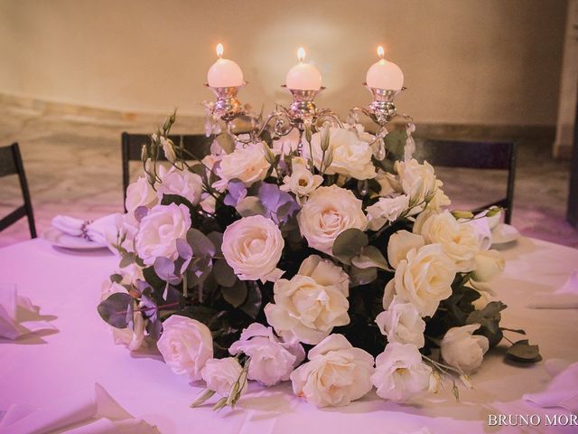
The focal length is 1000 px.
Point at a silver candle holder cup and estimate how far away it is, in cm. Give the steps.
Pixel: (228, 101)
Opposite edges: (223, 88), (231, 119)
Size in pixels = √((231 − 223)² + (119 − 88)²) = 32 px
True size ≈ 5.4 cm
Depth = focal length × true size / size in pixels = 1000 × 5.4 / 32 = 168.8 cm
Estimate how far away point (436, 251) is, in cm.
142.2
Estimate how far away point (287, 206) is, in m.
1.446
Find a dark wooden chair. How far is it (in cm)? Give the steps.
Pixel: (473, 161)
Opposite edges: (416, 138), (514, 178)
Size in pixels = √((514 − 416)² + (178 − 138)²) = 106 px
True size ≈ 26.1 cm
Depth = focal length × true size / size in pixels = 1000 × 26.1 / 106 = 246.2 cm
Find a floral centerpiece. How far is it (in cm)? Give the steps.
Pixel: (304, 267)
Opposite edges: (120, 241), (536, 346)
Size in pixels = √((536 − 120)² + (346 − 241)²) = 429 px
True size ≈ 62.8 cm
Depth = focal length × true size / size in pixels = 1000 × 62.8 / 429 = 146.4 cm
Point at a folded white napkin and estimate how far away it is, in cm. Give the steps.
Pixel: (89, 228)
Opposite edges: (52, 223), (116, 231)
Size in pixels = √((116 − 52)² + (231 − 223)²) = 64 px
True size ≈ 12.8 cm
Depth = focal length × true size / size in pixels = 1000 × 12.8 / 64 = 200.0 cm
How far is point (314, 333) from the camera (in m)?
1.420
